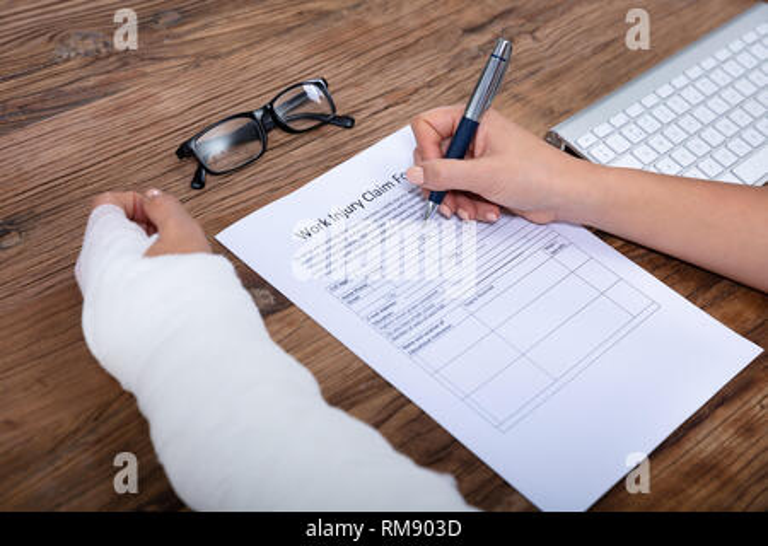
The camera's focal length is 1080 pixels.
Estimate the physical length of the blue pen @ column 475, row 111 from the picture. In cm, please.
12.3
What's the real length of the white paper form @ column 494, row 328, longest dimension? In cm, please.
29.0
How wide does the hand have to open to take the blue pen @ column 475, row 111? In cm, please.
1.1
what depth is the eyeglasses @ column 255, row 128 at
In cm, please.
74.8
